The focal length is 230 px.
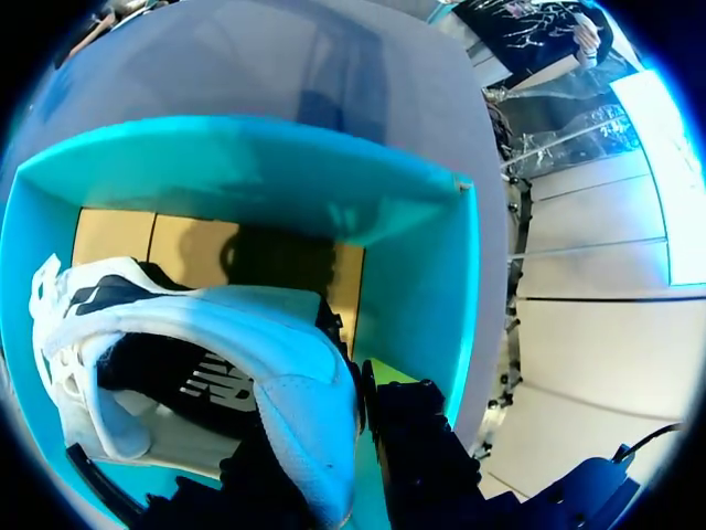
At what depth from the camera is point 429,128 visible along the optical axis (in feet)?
0.89

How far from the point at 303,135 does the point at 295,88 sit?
0.23 metres

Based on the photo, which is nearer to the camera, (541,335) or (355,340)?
(355,340)

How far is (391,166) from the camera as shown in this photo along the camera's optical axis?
8.7cm

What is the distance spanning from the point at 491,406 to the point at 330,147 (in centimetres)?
191.1

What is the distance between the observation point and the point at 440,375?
96 mm

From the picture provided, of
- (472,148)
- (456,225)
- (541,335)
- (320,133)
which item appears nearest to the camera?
(320,133)

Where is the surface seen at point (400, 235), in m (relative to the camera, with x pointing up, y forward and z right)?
(0.023, 0.154, 0.034)

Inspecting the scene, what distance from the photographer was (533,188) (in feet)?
4.56

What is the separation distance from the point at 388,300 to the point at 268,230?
12.1cm

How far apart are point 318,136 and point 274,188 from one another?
0.163 feet

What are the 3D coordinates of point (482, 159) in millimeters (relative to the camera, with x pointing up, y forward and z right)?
(177, 300, 210)

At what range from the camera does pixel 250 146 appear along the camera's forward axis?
0.08 meters

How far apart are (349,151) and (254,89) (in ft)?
0.79

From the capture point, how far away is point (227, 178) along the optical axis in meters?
0.10

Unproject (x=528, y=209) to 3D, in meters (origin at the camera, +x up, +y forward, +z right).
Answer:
(0.486, 1.418, 1.416)

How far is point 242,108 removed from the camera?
198mm

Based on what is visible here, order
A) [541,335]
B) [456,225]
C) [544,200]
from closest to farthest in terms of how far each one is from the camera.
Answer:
[456,225] → [541,335] → [544,200]

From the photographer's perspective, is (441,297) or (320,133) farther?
(441,297)

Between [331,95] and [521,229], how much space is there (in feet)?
6.02

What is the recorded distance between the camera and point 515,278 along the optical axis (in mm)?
1326

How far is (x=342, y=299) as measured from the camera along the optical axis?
0.21 m

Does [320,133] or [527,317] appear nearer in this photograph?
[320,133]
